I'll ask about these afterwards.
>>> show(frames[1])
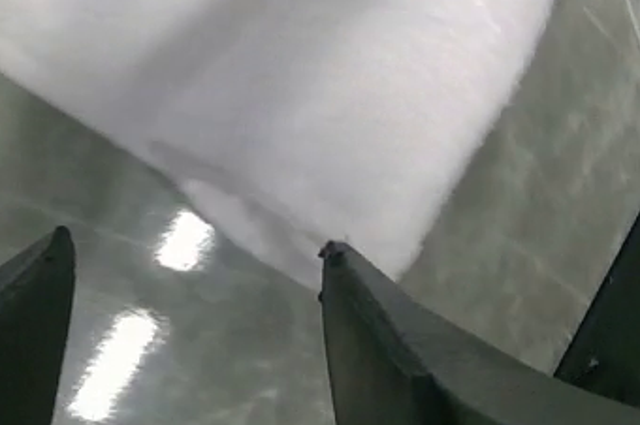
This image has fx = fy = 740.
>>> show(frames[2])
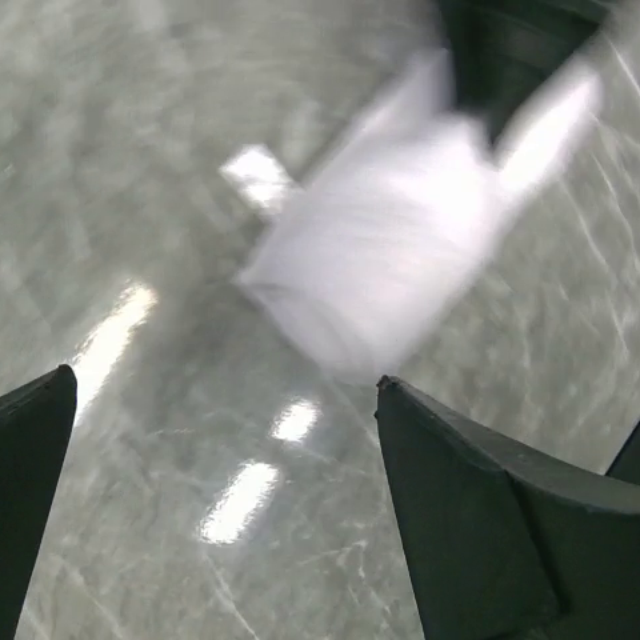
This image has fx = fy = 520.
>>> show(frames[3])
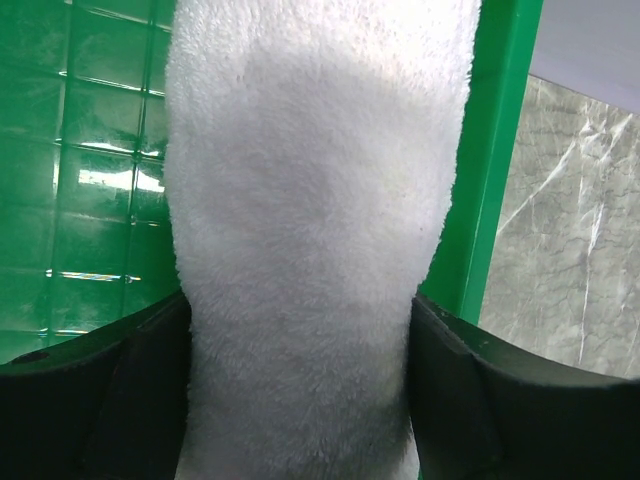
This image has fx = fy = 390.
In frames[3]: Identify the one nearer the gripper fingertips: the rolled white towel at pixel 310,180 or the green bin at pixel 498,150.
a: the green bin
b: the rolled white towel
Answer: b
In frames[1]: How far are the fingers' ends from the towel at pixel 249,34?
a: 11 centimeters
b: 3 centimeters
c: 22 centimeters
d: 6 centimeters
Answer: a
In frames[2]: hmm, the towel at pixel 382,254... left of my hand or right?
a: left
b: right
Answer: b
